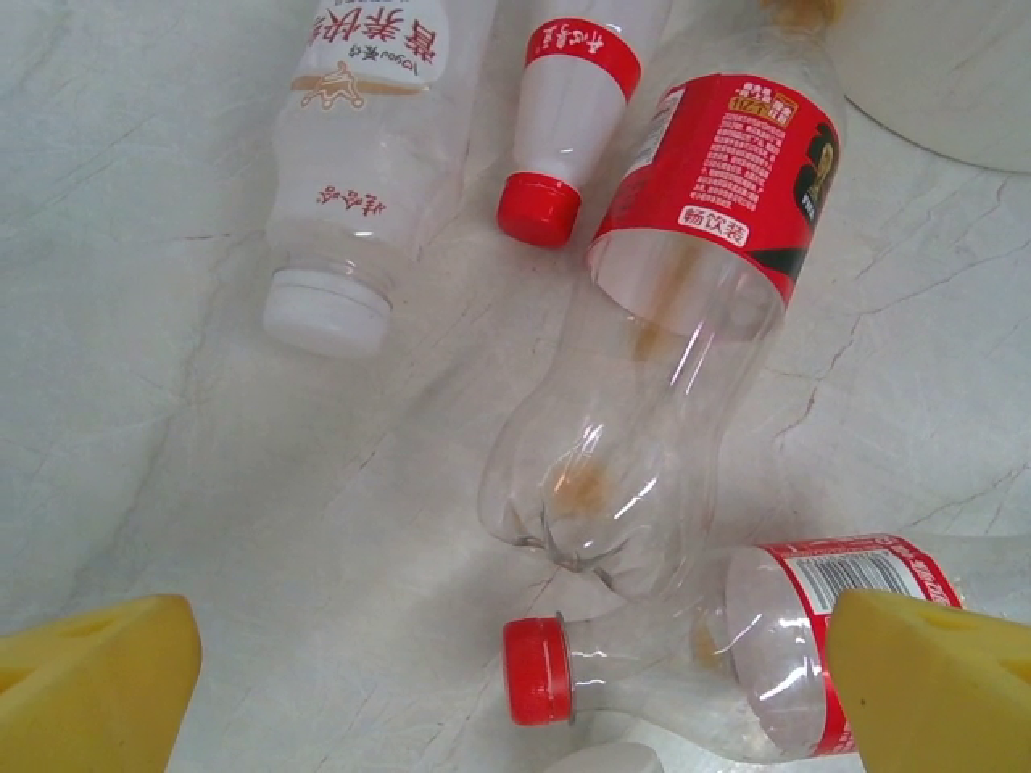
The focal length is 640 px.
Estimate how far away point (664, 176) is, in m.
0.199
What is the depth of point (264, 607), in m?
0.221
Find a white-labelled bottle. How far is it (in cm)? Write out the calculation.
Position in the image: (374, 121)
Edges: (276, 153), (459, 187)
Size in the image = √((459 - 276)² + (187 - 153)²) = 186 px
Actual size ≈ 6.1 cm
Depth = focal length · actual size / size in the image = 640 · 6.1 / 186 = 21.0 cm
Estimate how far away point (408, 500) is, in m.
0.233
